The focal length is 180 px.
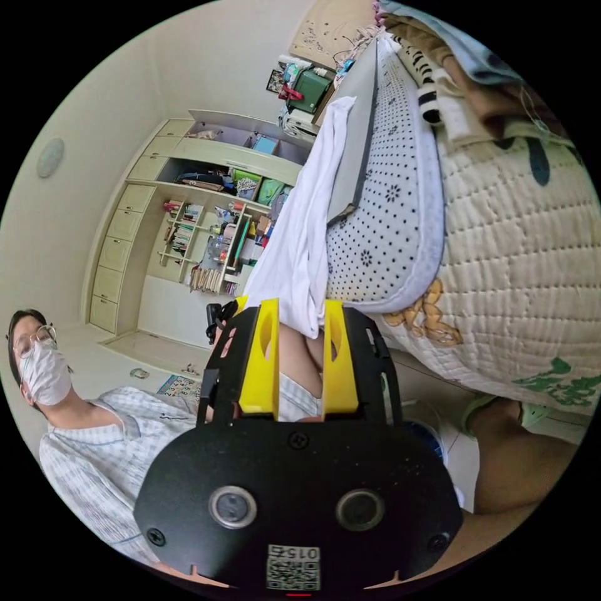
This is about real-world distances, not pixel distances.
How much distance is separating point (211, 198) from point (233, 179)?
427 mm

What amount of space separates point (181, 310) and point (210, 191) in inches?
73.10

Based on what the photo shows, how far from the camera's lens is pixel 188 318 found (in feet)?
8.451

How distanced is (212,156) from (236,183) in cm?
59.4

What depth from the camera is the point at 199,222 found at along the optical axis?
2345 millimetres

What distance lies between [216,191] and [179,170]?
0.954 metres

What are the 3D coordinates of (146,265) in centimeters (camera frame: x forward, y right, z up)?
(220.3, -245.8, 65.6)

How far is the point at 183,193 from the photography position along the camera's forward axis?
1.933 m

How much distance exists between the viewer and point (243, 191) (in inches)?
81.21

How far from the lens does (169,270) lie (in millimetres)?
2379

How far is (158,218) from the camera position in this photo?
6.875 feet

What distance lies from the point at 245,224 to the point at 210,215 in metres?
0.808

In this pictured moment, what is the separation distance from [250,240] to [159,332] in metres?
2.141

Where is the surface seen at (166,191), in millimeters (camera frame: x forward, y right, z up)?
(1847, -1927, 1688)

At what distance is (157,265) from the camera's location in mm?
2309

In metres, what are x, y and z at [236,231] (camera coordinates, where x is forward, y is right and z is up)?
(2.066, -0.784, 0.954)

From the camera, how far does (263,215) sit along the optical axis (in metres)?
2.217

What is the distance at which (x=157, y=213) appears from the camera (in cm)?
201.8
